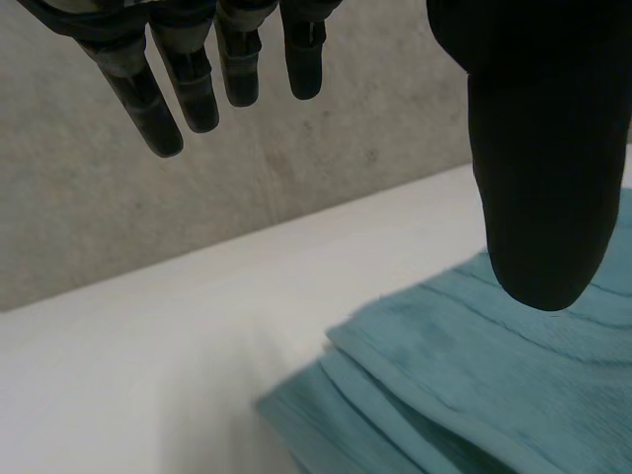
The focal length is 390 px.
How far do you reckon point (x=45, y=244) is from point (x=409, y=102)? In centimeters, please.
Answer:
about 66.2 centimeters
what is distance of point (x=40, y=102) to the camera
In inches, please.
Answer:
about 20.7 inches
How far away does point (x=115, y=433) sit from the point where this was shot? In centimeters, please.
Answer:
about 29.2 centimeters
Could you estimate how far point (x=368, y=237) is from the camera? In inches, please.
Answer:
about 21.9 inches
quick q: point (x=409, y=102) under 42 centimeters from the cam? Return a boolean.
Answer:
false
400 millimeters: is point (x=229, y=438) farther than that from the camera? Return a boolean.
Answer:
false
